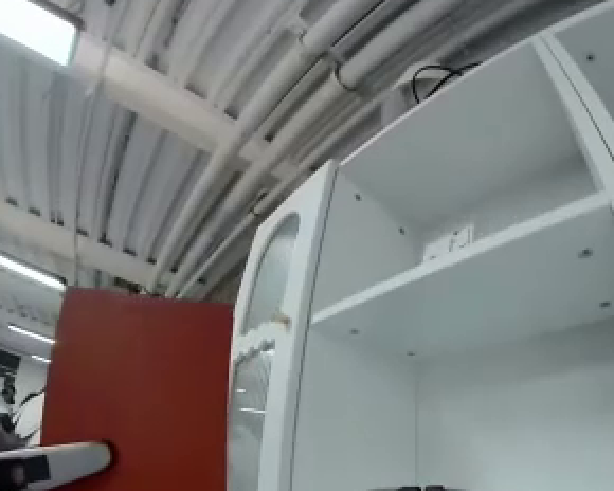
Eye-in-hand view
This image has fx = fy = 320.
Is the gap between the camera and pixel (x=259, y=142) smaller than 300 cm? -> yes
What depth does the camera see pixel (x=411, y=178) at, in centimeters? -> roughly 62.0 cm
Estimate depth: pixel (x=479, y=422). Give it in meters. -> roughly 0.377 m
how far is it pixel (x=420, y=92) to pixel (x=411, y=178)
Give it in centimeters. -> roughly 23.5 cm
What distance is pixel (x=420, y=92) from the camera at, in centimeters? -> roughly 69.7 cm
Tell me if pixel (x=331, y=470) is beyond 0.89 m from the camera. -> no
